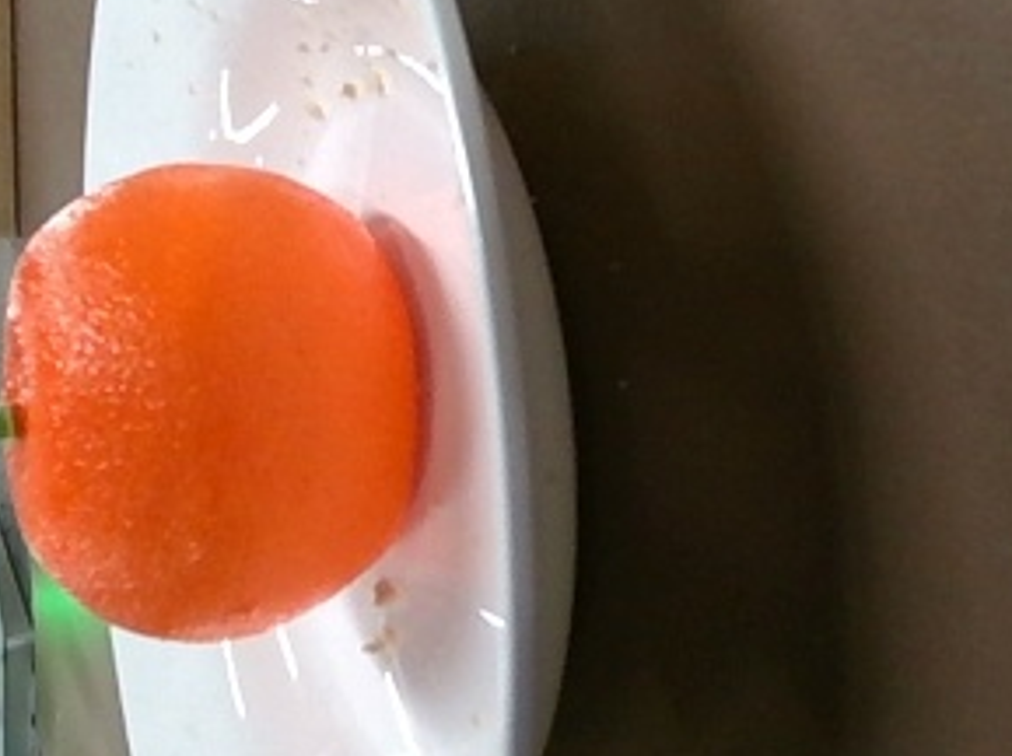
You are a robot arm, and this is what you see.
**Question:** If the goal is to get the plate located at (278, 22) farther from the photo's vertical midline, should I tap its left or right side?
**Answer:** right

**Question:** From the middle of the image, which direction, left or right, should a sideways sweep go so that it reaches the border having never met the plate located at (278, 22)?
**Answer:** right

